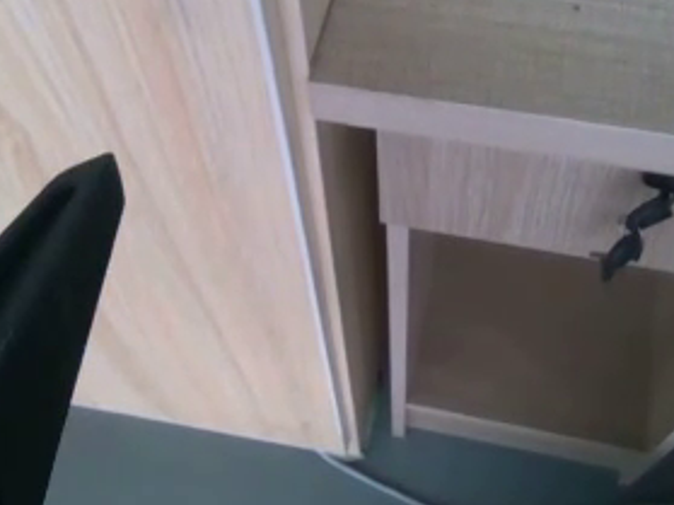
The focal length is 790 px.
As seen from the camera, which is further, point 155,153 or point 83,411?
point 83,411

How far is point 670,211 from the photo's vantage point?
1.189ft

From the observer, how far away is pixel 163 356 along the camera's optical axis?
2.231 ft

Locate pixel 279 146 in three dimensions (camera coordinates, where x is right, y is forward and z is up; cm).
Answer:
(-2.7, 37.1, 4.9)

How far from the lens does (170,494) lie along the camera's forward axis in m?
0.92

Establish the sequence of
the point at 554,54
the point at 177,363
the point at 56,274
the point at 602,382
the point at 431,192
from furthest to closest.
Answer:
the point at 602,382
the point at 177,363
the point at 431,192
the point at 554,54
the point at 56,274

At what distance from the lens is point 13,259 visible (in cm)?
10.2

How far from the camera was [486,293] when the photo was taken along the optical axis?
886mm

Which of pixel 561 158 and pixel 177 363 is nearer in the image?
pixel 561 158

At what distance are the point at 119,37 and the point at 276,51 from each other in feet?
0.21

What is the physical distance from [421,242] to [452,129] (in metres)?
0.20

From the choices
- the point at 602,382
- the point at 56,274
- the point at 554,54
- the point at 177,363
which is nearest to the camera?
the point at 56,274

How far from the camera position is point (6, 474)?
0.09 m

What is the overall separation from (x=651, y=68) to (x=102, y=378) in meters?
0.60

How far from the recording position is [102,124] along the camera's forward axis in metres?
0.38

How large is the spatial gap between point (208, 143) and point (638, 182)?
0.666 feet

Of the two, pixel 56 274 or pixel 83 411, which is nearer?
pixel 56 274

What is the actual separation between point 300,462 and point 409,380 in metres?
0.21

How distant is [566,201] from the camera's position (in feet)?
1.31

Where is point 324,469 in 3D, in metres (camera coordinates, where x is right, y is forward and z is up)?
(-0.014, 0.924, -0.248)

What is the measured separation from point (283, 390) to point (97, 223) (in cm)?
59.3

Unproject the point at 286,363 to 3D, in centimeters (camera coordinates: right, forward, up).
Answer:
(-4.0, 63.2, -8.7)

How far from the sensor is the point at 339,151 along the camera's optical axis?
41.4 cm
